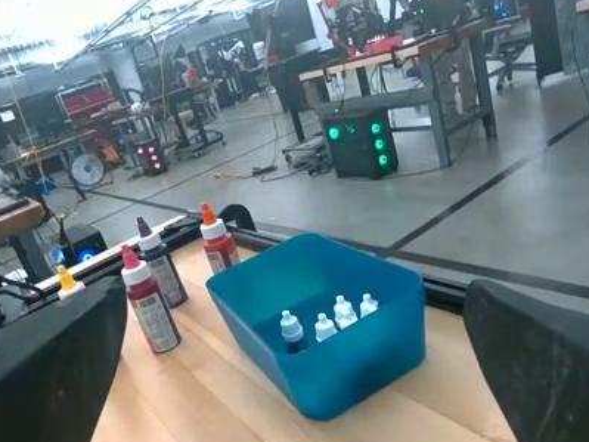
Looking through the camera, the surface at <458, 160> is about 3.21 metres away.
The camera is separated from the surface at <474, 253> by 2.08 metres.
From the viewpoint of this photo, the surface at <52, 294> is 0.71 metres away.
The range from the camera to the surface at <256, 262> is 0.48 metres.
A string stretched from the surface at <458, 160> to the surface at <256, 262> would measure 2.97 metres.
From the camera, the surface at <355, 27> is more distant than the surface at <517, 212> by 0.98 metres.
